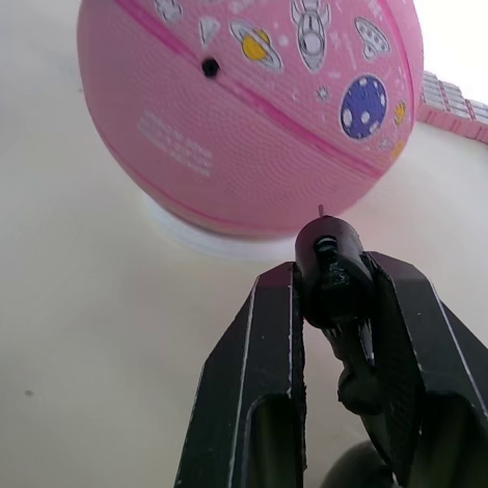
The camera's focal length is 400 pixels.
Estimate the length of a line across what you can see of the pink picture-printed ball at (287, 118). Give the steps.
Physical size ≈ 14.3 cm
Endpoints: (92, 118), (413, 118)
Size in pixels = 413 - 92 = 321 px
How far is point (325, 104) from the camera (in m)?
0.16
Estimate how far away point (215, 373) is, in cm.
6.3
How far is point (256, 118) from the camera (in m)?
0.15
